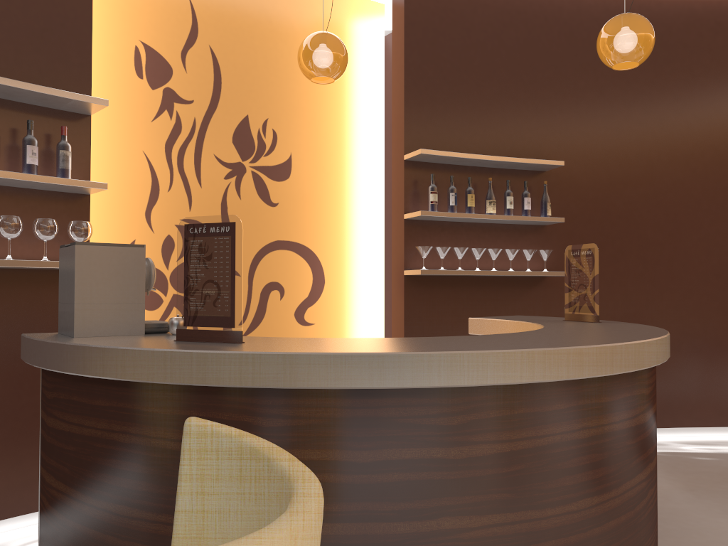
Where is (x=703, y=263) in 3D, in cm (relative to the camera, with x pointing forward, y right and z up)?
(539, 290, 8)

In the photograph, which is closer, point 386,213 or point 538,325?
point 538,325

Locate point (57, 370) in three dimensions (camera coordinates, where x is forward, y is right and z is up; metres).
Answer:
(2.06, -1.00, -0.32)

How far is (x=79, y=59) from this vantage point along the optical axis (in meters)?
3.50

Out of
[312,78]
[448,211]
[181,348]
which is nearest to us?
[181,348]

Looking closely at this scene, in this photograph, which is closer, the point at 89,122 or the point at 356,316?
the point at 89,122

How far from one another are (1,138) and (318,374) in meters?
2.47

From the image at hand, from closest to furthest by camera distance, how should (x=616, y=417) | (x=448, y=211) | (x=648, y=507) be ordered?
(x=616, y=417) → (x=648, y=507) → (x=448, y=211)

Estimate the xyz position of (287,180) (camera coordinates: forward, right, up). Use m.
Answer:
(5.05, -0.61, 0.74)

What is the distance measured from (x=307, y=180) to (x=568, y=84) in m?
2.32

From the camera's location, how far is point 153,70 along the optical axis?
14.8 ft

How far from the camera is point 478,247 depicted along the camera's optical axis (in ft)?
16.3

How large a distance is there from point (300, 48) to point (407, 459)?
8.70 feet

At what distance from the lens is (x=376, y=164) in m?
5.52

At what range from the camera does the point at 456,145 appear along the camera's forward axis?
16.2ft

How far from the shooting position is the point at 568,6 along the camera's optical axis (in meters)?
5.27

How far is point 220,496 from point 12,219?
8.14 feet

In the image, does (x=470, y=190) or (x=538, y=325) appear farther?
(x=470, y=190)

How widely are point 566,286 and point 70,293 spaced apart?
8.18ft

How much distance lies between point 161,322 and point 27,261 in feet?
3.43

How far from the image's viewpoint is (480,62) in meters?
5.02

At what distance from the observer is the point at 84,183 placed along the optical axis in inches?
128

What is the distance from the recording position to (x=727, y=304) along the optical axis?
17.7ft
